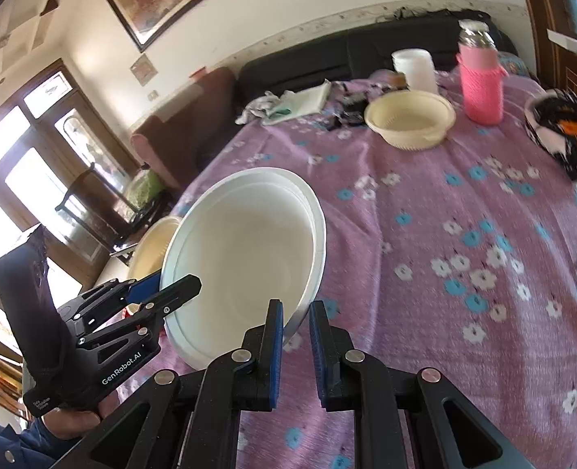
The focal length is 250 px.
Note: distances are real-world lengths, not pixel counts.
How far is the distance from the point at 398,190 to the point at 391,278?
5.13 inches

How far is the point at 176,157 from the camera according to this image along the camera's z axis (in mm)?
1388

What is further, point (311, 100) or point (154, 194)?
point (154, 194)

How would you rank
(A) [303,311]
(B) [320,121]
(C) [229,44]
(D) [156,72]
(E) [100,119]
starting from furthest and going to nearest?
1. (E) [100,119]
2. (D) [156,72]
3. (C) [229,44]
4. (B) [320,121]
5. (A) [303,311]

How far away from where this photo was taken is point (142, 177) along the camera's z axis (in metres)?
2.345

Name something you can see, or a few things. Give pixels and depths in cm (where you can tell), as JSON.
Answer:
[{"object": "pink-sleeved bottle", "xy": [481, 83]}, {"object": "white jar", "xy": [416, 69], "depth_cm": 36.5}, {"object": "cream bowl", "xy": [153, 246], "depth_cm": 33.5}, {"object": "large white bowl", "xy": [247, 254], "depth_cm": 19.9}]

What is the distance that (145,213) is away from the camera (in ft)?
4.580

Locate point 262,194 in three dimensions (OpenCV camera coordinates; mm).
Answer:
(-20, -31, 189)

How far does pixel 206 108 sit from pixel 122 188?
7.197 ft

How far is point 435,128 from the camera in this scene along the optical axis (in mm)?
276

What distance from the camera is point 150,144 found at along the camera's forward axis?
1.213 m

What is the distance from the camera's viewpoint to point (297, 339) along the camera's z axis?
0.236 metres

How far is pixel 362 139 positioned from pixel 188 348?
40.7 cm

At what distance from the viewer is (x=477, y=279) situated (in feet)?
0.622

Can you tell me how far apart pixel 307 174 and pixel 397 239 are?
0.200 m

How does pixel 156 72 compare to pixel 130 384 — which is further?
pixel 156 72

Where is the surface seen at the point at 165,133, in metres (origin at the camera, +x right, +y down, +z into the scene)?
(-0.732, -0.609, 1.282)

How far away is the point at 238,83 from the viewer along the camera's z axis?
1620mm
